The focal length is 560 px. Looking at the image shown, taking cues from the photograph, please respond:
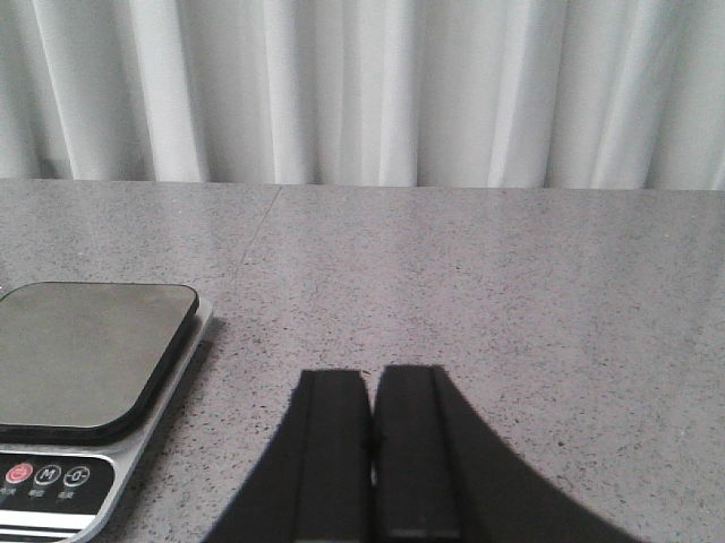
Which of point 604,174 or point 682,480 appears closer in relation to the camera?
point 682,480

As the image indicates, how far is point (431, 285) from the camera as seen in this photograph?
48.0cm

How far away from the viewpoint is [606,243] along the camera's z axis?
553 millimetres

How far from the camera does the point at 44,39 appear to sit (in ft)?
2.073

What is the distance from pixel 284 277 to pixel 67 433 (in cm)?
23.4

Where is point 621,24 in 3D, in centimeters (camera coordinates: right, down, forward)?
(28.6, -25.6, 61.4)

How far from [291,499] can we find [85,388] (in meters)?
0.284

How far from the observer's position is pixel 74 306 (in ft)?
1.260

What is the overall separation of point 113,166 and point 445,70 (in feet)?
1.419

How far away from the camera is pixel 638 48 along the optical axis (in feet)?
2.007

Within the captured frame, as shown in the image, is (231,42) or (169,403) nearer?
(169,403)

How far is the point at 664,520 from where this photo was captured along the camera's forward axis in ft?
0.915

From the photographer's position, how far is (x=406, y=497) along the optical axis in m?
0.076

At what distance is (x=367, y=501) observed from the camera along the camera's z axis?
73 mm

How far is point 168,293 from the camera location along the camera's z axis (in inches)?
15.64

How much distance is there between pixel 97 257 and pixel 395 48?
38.1 cm

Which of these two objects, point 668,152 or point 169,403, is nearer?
point 169,403

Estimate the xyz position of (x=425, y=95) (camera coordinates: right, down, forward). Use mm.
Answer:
(80, -196, 671)

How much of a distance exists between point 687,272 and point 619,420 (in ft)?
0.748

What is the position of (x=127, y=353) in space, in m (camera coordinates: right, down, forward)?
(-0.140, 0.057, 0.339)

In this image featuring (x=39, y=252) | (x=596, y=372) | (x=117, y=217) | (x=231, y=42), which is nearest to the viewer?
(x=596, y=372)

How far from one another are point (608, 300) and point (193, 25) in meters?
0.519

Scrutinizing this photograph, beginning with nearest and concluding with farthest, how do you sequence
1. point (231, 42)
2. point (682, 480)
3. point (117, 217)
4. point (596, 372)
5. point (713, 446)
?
point (682, 480) → point (713, 446) → point (596, 372) → point (117, 217) → point (231, 42)
